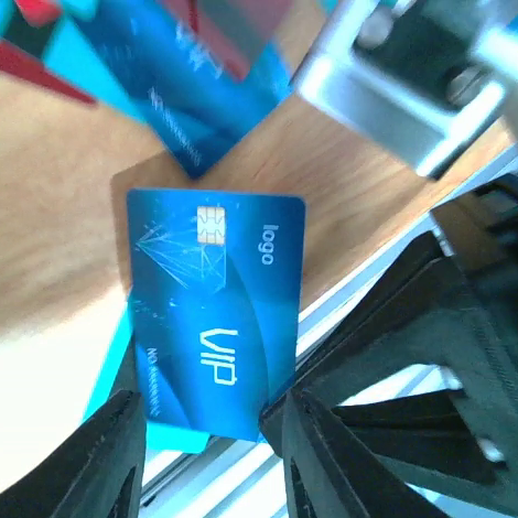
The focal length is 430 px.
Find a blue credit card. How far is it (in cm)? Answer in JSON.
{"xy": [218, 254], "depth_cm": 12.8}
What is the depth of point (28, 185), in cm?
12.3
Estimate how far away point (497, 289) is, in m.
0.085
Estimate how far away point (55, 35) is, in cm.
11.7
